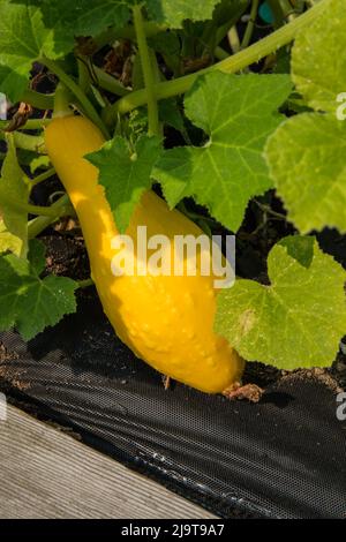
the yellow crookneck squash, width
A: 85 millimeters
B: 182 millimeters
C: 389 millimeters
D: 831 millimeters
A
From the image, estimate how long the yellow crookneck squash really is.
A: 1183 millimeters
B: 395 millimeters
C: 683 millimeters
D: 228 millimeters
D
